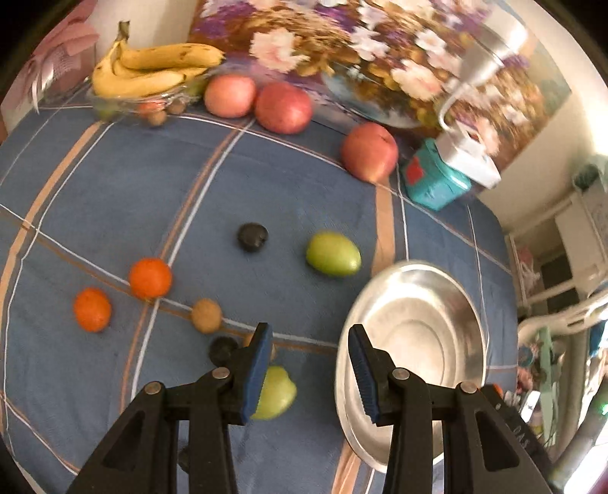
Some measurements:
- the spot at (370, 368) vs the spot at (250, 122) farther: the spot at (250, 122)
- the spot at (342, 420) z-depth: 6 in
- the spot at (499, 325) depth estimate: 12 in
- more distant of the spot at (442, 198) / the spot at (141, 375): the spot at (442, 198)
